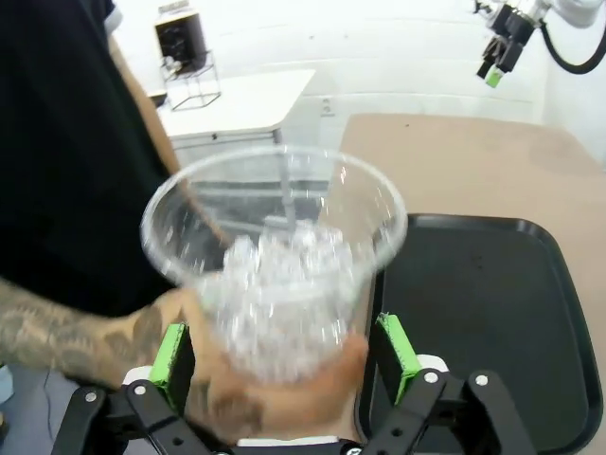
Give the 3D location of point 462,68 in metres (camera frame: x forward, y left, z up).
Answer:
(1.431, -0.787, 0.804)

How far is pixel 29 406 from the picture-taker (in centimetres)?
113.0

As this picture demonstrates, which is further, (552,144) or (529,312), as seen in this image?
(552,144)

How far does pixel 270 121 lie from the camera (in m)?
0.836

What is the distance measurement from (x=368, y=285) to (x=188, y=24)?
3.019 feet

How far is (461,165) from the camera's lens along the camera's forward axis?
0.564m

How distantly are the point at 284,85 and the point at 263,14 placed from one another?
73.8cm

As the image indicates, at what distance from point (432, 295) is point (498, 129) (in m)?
0.523

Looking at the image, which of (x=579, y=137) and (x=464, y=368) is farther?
(x=579, y=137)

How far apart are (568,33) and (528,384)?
1799 mm

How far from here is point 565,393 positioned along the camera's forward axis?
0.802ft

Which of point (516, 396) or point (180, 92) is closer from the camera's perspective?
point (516, 396)

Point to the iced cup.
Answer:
(275, 257)

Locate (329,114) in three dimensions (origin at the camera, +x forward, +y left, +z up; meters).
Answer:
(1.764, -0.142, 0.632)

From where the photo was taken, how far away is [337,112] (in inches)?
68.75

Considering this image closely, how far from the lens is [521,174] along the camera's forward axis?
528 mm

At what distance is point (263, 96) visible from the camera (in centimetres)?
100.8

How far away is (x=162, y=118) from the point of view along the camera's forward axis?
3.285ft
